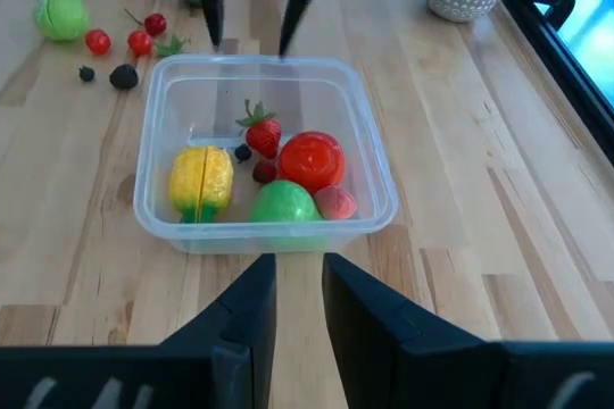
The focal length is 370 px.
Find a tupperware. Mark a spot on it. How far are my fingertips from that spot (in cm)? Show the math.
Where the fingertips would meet: at (304, 270), depth ≈ 10.9 cm
Tupperware: at (309, 89), depth ≈ 32.2 cm
Forward = object depth - fingertip depth = 32.2 - 10.9 = 21.3 cm
Right of the fingertips ≈ 2.5 cm
Down from the fingertips ≈ -12.2 cm
Total distance = √(forward² + right² + down²) = √(21.3² + 2.5² + (-12.2)²) = 24.7 cm
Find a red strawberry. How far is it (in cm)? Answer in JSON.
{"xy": [264, 126], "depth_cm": 30.9}
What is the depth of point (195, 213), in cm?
26.5
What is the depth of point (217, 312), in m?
0.070
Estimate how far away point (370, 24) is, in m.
0.467
